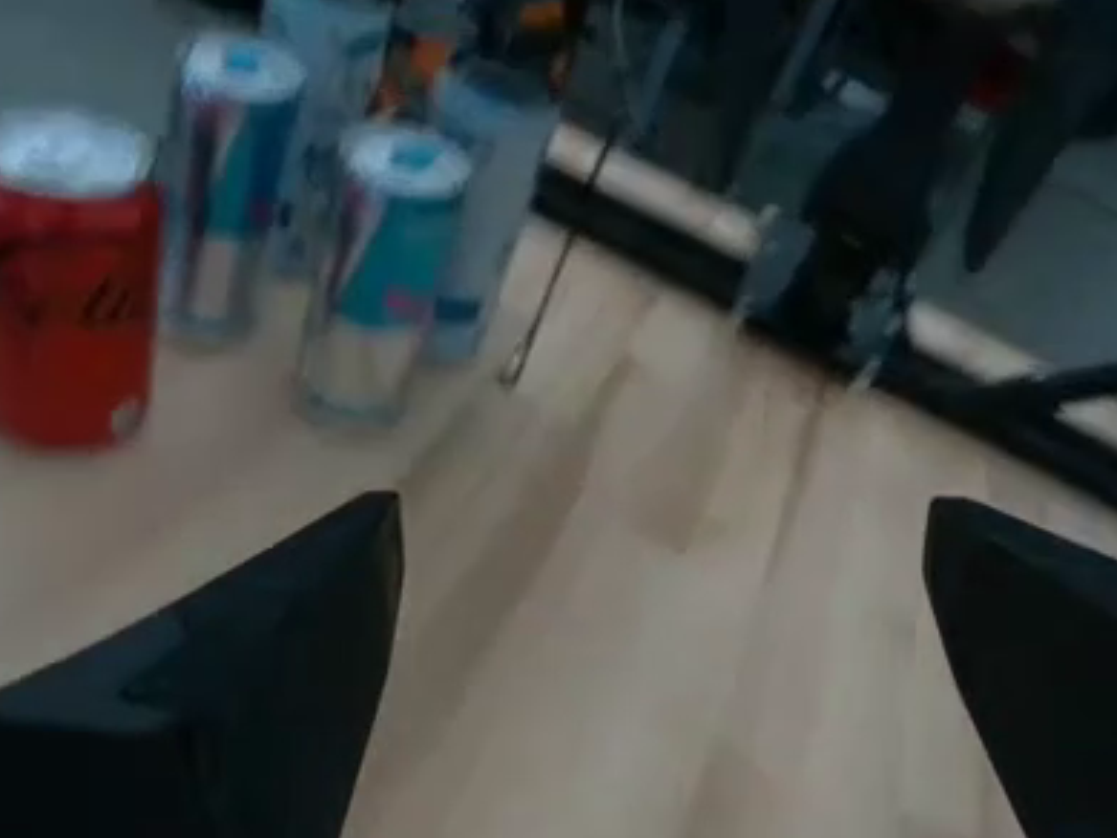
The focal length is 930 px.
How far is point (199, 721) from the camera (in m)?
0.060
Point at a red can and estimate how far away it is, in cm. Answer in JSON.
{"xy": [55, 193], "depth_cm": 30.4}
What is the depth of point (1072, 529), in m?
0.675
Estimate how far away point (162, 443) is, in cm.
39.5
